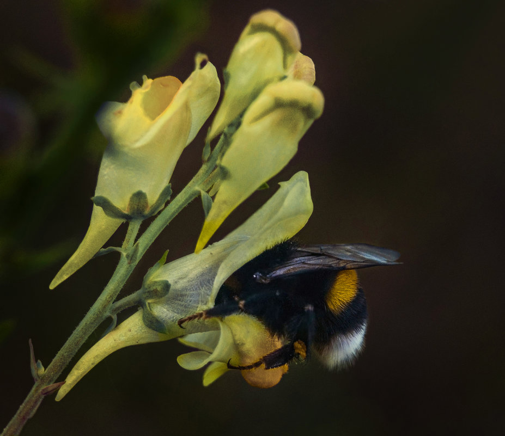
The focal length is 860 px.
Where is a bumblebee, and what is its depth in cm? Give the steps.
Pixel: (303, 300)
Edge pixels: (179, 319), (396, 262)
Size in pixels = sqrt((396 - 179)^2 + (319 - 262)^2) = 224 px
Physical size ≈ 2.1 cm
Distance from the camera = focal length * physical size / size in pixels = 860 * 2.1 / 224 = 8.1 cm
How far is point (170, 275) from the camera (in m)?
0.08
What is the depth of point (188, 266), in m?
0.08
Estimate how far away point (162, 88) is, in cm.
7.3
